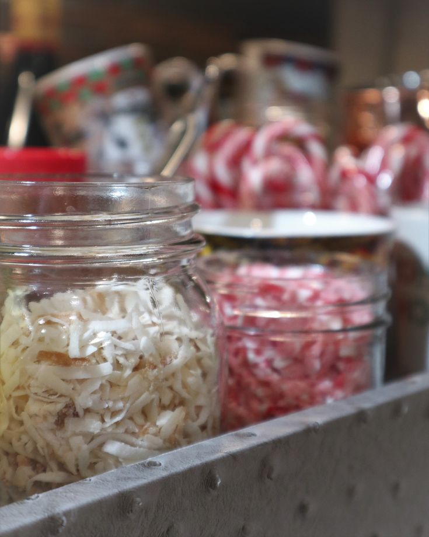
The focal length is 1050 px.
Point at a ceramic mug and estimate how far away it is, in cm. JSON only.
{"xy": [108, 108], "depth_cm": 59.9}
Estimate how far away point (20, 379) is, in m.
0.359
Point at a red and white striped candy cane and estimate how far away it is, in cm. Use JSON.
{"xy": [283, 167], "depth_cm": 56.7}
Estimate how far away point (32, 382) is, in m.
0.358
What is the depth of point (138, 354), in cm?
36.4
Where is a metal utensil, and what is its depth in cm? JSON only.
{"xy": [21, 110], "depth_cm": 64.9}
